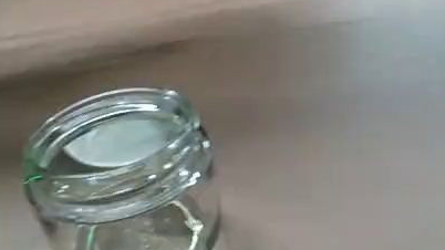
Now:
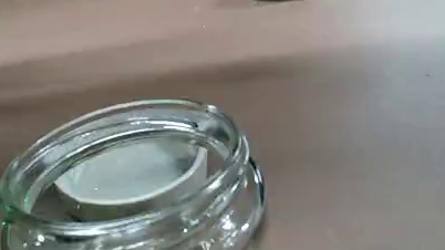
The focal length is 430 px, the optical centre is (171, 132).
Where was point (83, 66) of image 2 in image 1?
[84, 49]
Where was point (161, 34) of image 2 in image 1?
[152, 19]
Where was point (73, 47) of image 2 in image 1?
[73, 30]
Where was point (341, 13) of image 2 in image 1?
out of view
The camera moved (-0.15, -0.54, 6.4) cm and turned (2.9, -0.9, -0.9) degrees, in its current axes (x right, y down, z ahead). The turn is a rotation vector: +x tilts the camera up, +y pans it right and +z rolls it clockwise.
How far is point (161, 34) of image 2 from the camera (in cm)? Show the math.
In image 1: (152, 19)
Lens distortion: small
Corrected for the turn = (152, 19) rotated by (-2.9, 0.9, 0.9) degrees = (161, 42)
Parallax in y = 42 - 34 = 8 px, too small to triangulate
Depth ≈ 51.9 cm
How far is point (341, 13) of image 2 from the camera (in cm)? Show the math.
In image 1: out of view, so can't triangulate
Depth ≈ 46.8 cm
